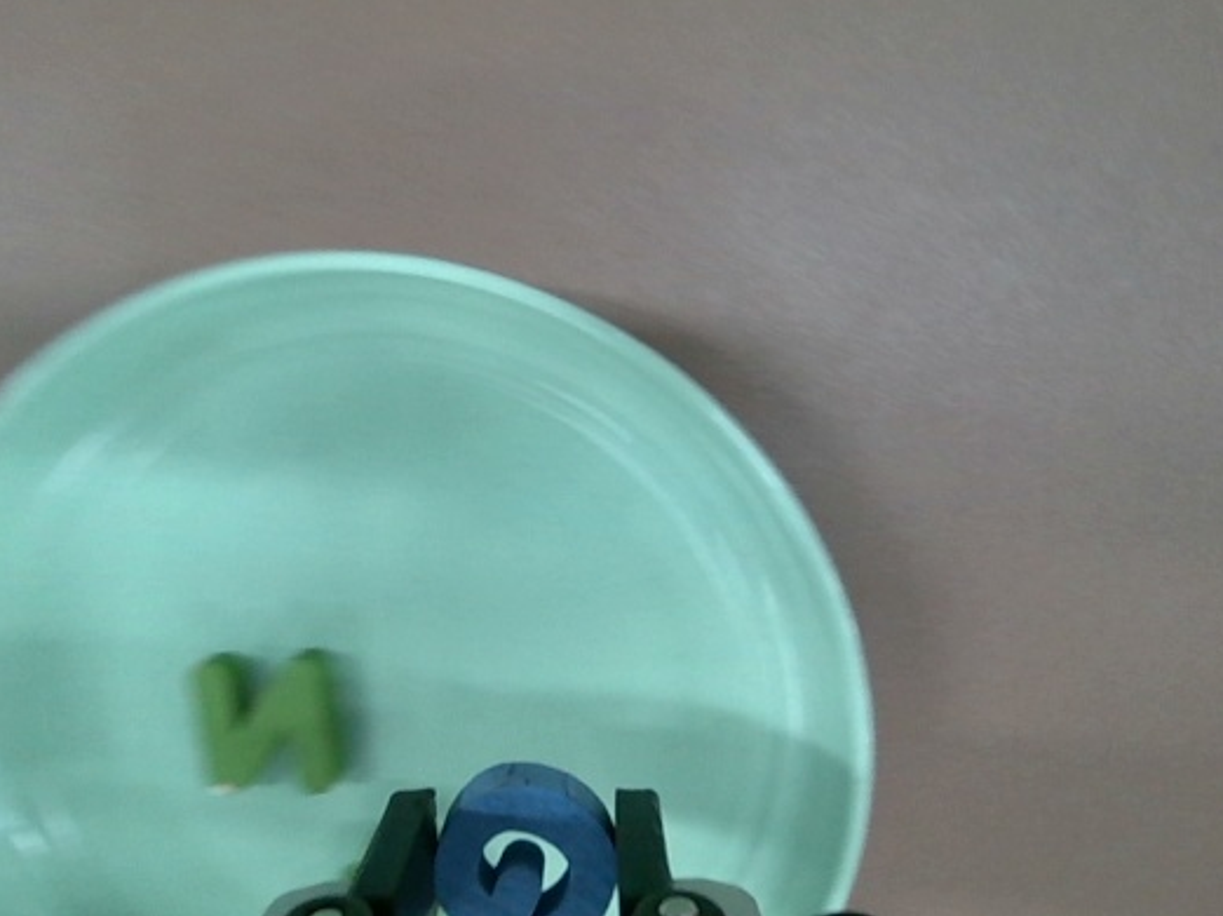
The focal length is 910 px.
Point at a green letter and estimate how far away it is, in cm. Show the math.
Position in the image: (292, 710)
Edges: (203, 724), (339, 720)
Size in the image = √((339 - 203)² + (724 - 720)²) = 136 px
Real size ≈ 3.0 cm
Depth = focal length × real size / size in the image = 910 × 3.0 / 136 = 20.1 cm
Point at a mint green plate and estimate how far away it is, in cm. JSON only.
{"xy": [402, 463], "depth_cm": 19.0}
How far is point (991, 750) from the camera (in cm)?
19.4
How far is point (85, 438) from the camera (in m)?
0.186
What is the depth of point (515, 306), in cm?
17.2
